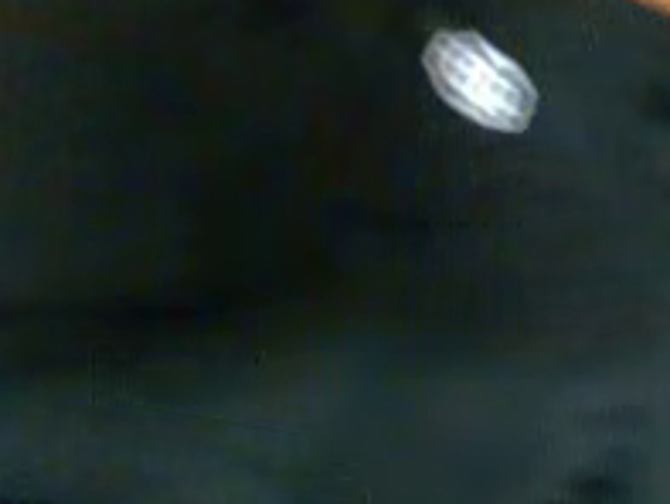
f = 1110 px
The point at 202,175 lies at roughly 10.4 inches from the camera.
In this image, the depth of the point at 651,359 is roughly 9.9 inches.
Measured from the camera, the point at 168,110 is 10.6 inches away.
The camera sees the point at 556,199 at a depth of 10.4 inches.
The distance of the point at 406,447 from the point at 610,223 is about 2.9 inches.
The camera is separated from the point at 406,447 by 9.6 inches.
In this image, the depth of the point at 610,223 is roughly 10.3 inches.
